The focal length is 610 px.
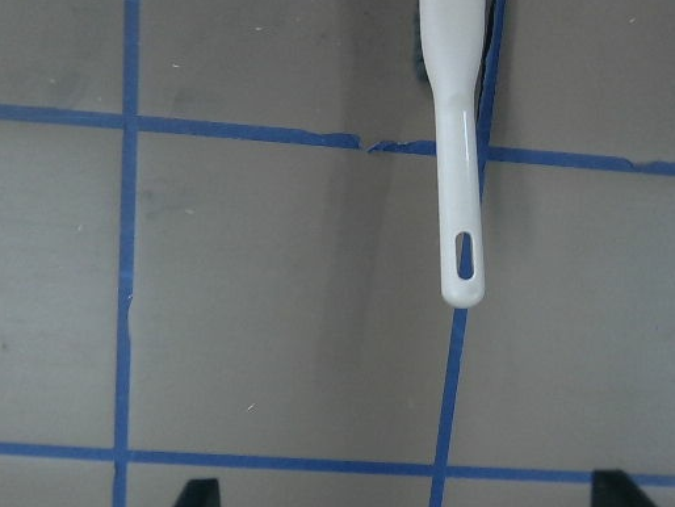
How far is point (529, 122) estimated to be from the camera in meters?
0.418

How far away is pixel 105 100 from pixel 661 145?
38.1 centimetres

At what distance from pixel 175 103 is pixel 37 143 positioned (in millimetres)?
96

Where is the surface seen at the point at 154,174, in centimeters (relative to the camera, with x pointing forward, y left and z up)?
(41.8, 12.4, 5.4)

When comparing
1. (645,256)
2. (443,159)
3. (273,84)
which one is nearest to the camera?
(443,159)

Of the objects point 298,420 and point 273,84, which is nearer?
point 273,84

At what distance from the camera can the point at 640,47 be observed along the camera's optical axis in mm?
411

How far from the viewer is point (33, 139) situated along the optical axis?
1.350ft

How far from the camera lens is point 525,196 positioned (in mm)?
427

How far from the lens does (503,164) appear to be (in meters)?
0.423

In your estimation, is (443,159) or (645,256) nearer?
(443,159)

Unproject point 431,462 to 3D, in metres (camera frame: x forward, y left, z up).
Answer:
(0.461, -0.072, -0.160)

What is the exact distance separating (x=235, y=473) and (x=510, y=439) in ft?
0.689

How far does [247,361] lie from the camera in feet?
1.453

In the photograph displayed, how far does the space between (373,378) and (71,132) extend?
0.269 metres

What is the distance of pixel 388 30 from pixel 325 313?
197 mm

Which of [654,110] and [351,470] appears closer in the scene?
[654,110]

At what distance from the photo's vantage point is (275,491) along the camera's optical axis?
462 millimetres

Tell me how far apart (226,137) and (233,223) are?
0.059 m

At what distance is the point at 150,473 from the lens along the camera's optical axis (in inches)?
17.96

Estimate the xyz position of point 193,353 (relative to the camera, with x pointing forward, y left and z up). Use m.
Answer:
(0.441, 0.103, -0.072)

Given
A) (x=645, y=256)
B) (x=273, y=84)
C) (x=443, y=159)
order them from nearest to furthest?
(x=443, y=159), (x=273, y=84), (x=645, y=256)

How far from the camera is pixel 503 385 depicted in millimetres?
452
